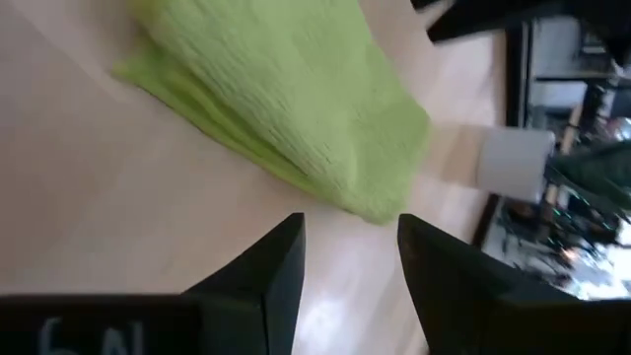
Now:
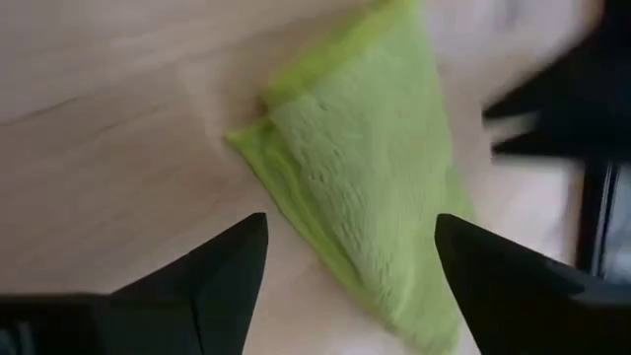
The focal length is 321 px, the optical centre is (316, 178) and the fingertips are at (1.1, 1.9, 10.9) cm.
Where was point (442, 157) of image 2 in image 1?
[361, 36]
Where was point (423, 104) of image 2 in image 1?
out of view
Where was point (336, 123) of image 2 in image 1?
[224, 25]
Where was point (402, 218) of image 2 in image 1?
[330, 108]
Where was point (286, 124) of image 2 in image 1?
[170, 38]
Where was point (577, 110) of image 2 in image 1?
out of view
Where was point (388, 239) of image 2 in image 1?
[320, 130]
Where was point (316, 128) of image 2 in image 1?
[204, 35]
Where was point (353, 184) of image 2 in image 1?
[266, 87]
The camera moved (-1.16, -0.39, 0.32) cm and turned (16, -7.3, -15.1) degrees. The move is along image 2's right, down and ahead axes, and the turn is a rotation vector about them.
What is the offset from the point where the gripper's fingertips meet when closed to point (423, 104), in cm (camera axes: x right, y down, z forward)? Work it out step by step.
Same point in image 1: out of view, so can't triangulate
Estimated depth ~ 15.7 cm
Right of the camera = (x - centre x) * depth / focal length = (423 - 316) * 15.7 / 321 = 5.2 cm
Down from the camera = (y - centre y) * depth / focal length = (104 - 178) * 15.7 / 321 = -3.6 cm
From the fingertips = (right, down, depth) - fingertips = (5.2, -3.6, 15.7) - (1.1, 1.9, 10.9) = (4.1, -5.5, 4.8) cm
Would closing now pinch that exact spot? no
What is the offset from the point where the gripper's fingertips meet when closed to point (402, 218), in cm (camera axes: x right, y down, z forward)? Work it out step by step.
Same point in image 1: (330, 108)
Lens distortion: small
Corrected for the turn = (330, 108) rotated by (-16, 7.3, 15.1) degrees = (377, 209)
Shift in x = 377 - 402 = -25 px
Pixels from centre = 377 - 316 = 61 px
Depth = (focal length * move right - pixels from centre * move ahead) / shift = (321 * (-1.16) - 61 * 0.32) / (-25) = (-372.36 - 19.52) / (-25) = -391.88 / (-25) = 15.7 cm
Right of the camera = (x - centre x) * depth / focal length = (402 - 316) * 15.7 / 321 = 4.2 cm
Down from the camera = (y - centre y) * depth / focal length = (218 - 178) * 15.7 / 321 = 2.0 cm
From the fingertips = (right, down, depth) - fingertips = (4.2, 2.0, 15.7) - (1.1, 1.9, 10.9) = (3.1, 0.1, 4.8) cm
Would closing now pinch that exact spot? no
